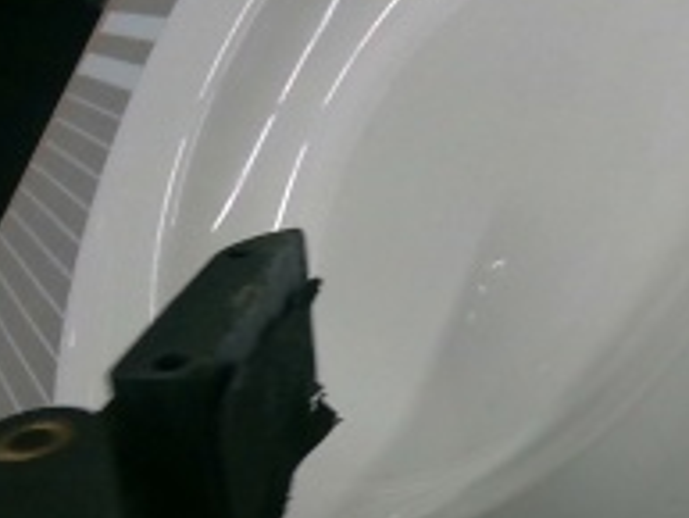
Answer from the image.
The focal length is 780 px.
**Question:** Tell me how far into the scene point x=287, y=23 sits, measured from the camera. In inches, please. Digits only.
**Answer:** 7.8

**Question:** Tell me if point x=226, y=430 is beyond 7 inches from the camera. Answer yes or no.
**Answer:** no

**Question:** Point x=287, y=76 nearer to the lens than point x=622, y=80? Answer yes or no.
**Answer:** no

